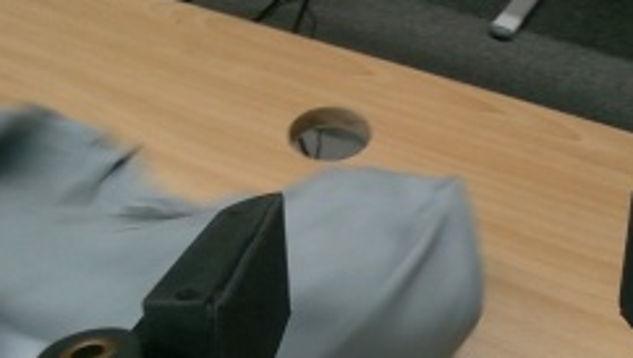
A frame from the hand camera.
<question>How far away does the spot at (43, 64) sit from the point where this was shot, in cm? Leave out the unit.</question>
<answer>41.1</answer>
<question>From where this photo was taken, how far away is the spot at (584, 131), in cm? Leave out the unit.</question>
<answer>34.3</answer>
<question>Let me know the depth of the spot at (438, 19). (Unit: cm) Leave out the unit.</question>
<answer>169.9</answer>
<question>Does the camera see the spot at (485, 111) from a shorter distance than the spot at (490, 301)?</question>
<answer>no</answer>
